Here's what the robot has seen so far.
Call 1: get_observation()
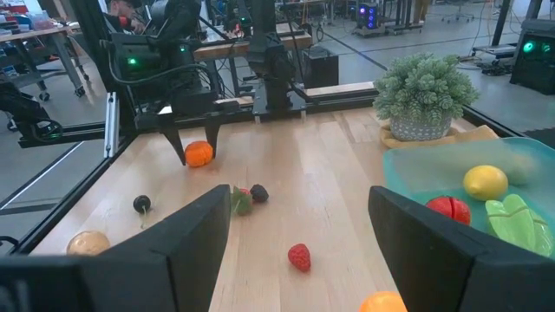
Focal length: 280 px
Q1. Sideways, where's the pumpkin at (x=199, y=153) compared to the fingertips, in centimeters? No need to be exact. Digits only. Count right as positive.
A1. -15

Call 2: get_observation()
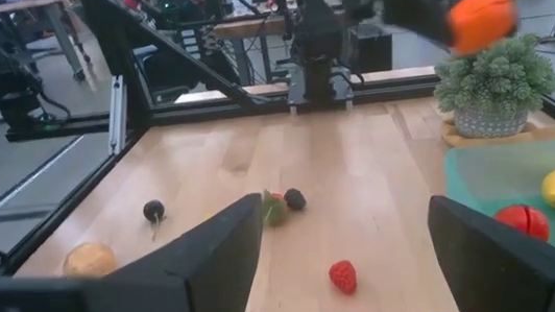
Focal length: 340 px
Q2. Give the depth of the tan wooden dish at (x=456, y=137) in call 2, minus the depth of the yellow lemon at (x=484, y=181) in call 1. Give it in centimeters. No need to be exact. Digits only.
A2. 14

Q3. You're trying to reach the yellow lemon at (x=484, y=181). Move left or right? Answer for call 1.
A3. right

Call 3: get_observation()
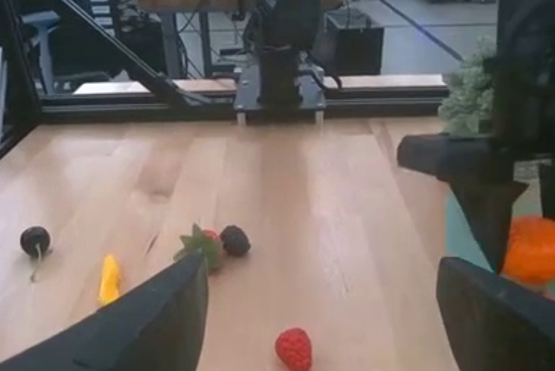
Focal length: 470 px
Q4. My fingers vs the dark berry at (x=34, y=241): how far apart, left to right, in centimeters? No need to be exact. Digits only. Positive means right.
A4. -22

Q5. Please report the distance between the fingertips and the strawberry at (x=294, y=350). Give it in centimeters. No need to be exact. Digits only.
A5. 20

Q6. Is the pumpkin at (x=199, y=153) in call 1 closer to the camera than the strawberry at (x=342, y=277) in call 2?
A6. nope

